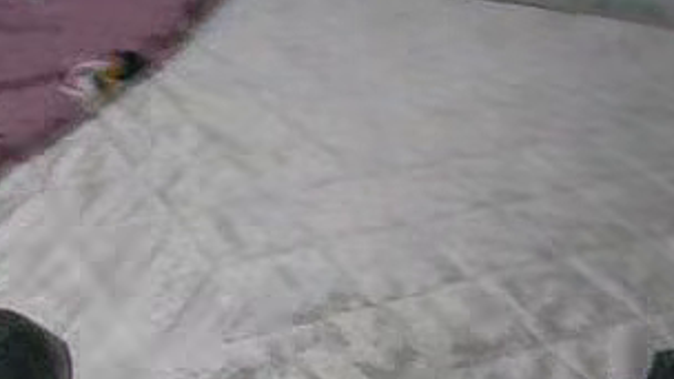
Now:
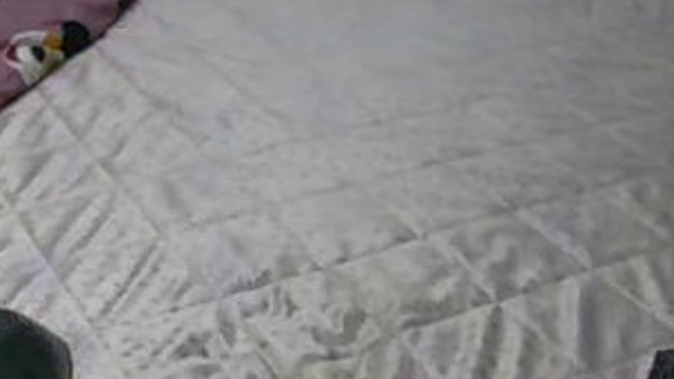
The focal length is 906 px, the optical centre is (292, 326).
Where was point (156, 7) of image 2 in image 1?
[212, 42]
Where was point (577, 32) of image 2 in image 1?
[628, 79]
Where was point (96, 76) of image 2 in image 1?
[153, 107]
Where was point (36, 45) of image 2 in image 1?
[97, 74]
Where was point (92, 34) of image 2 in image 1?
[149, 66]
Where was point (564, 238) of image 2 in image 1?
[614, 285]
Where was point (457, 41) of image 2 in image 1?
[509, 84]
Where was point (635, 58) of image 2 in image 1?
out of view
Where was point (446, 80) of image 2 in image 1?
[497, 123]
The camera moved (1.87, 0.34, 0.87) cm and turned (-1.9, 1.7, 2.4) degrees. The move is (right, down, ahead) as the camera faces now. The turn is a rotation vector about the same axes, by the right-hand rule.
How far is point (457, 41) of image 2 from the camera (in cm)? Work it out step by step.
In image 1: (509, 84)
Lens distortion: small
With the camera's turn undone = (509, 84) rotated by (1.9, -1.7, -2.4) degrees = (472, 45)
Shift in x = 472 - 457 = 15 px
Pixels from centre = 472 - 292 = 180 px
Depth = (focal length × move right - pixels from centre × move ahead) / shift = (906 × 1.87 - 180 × 0.87) / 15 = (1694.22 - 156.6) / 15 = 1537.62 / 15 = 102.5 cm
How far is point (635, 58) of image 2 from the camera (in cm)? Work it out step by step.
In image 1: out of view, so can't triangulate
Depth by eye ≈ 100.8 cm
